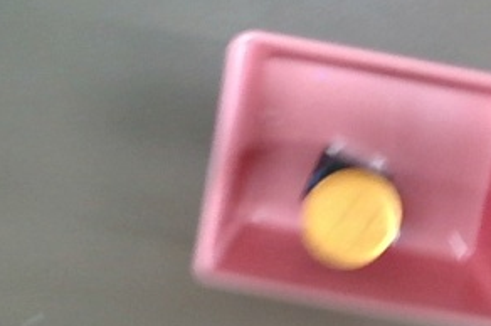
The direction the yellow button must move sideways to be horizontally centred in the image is left.
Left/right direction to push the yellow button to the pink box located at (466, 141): right.
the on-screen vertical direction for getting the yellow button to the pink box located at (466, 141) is up
